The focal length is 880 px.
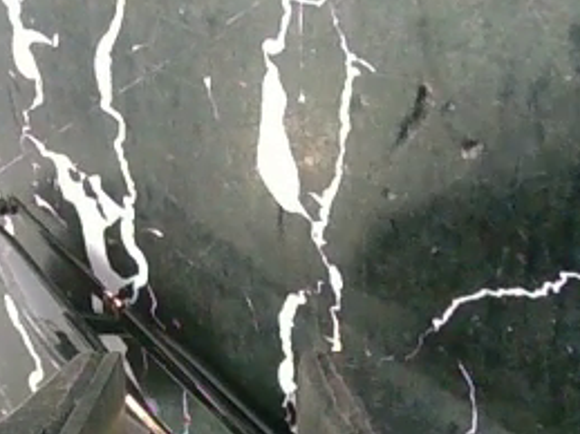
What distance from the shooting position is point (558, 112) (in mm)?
129

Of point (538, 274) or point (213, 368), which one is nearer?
point (538, 274)

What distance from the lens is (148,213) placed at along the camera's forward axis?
18.6 cm

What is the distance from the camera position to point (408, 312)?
6.10 inches

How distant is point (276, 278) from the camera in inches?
6.72

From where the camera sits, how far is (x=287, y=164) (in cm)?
16.0

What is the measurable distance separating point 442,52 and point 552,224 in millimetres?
31

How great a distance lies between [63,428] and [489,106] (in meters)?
0.077

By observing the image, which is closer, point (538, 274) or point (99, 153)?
point (538, 274)

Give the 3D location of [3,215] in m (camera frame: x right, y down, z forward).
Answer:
(-0.071, 0.000, 0.215)

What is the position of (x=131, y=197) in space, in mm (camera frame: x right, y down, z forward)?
(-34, -4, 188)

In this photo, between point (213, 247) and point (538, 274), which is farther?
point (213, 247)

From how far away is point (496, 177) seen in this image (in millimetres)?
137

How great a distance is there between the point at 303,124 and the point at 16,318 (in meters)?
0.115

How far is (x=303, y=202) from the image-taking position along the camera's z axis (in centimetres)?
16.1

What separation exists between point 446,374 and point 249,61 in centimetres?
6.5

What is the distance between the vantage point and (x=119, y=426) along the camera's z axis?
0.154 m

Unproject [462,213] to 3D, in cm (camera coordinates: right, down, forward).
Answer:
(2.7, 0.0, 14.3)

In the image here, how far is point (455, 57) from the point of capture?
0.443ft

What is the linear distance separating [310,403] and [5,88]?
10.6 centimetres

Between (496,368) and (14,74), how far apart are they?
123 mm
